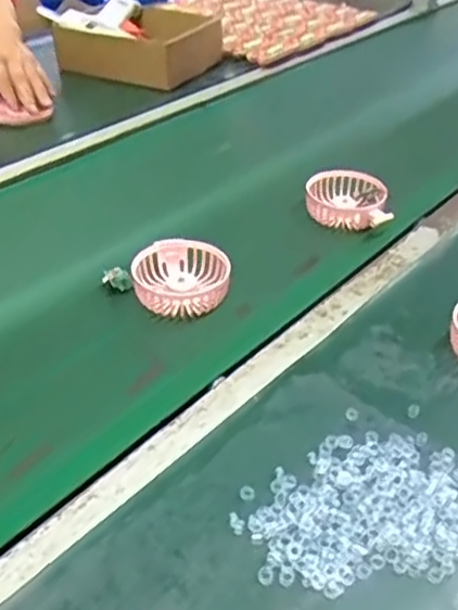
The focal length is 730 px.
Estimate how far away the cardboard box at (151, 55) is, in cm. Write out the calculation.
Endpoints: (51, 27), (221, 59)
Physical span: about 26.1 cm
Span in the image = sqrt((221 - 51)^2 + (59 - 27)^2) = 173 px
Depth = focal length * physical span / span in the image = 730 * 26.1 / 173 = 110.1 cm
